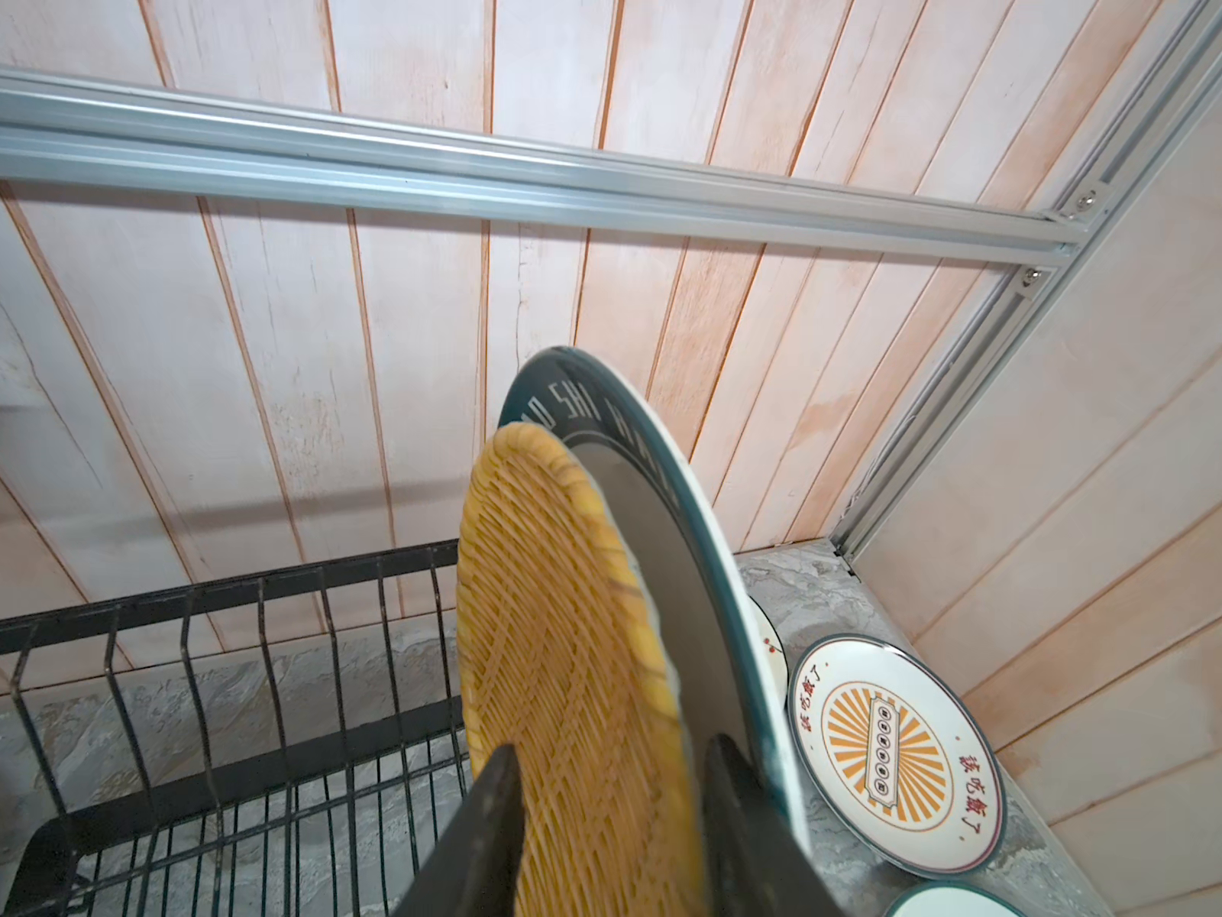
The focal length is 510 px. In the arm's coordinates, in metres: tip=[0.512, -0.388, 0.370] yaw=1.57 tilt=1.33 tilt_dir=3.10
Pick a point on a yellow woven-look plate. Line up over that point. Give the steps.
Yellow woven-look plate: pixel (620, 778)
Spot straight below the gripper: (571, 857)
Error right in the picture ≈ 0.007 m
Error up in the picture ≈ 0.007 m
Picture right, in the arm's axes = (cos(yaw), sin(yaw)) = (cos(1.57), sin(1.57)) = (0.001, 1.000)
Picture up, in the arm's axes = (-sin(yaw), cos(yaw)) = (-1.000, 0.001)
Move = error right × picture right + error up × picture up = 0.007 × (0.001, 1.000) + 0.007 × (-1.000, 0.001) = (-0.007, 0.007) m
Goal = tip + move = (0.512, -0.388) + (-0.007, 0.007) = (0.505, -0.381) m
Length of the move = √((-0.007)² + 0.007²) = 0.010 m
Lined up to begin with (within 0.02 m)? 0.010 < 0.02, so yes
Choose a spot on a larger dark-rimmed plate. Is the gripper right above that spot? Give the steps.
Larger dark-rimmed plate: pixel (569, 396)
Spot straight below the gripper: (571, 857)
Error right in the picture ≈ -0.014 m
Error up in the picture ≈ 0.089 m
Picture right, in the arm's axes = (cos(yaw), sin(yaw)) = (cos(1.57), sin(1.57)) = (0.001, 1.000)
Picture up, in the arm's axes = (-sin(yaw), cos(yaw)) = (-1.000, 0.001)
Move = error right × picture right + error up × picture up = -0.014 × (0.001, 1.000) + 0.089 × (-1.000, 0.001) = (-0.089, -0.014) m
Goal = tip + move = (0.512, -0.388) + (-0.089, -0.014) = (0.423, -0.402) m
Length of the move = √((-0.089)² + (-0.014)²) = 0.090 m
Lined up (within 0.02 m)? 0.090 ≥ 0.02, so no
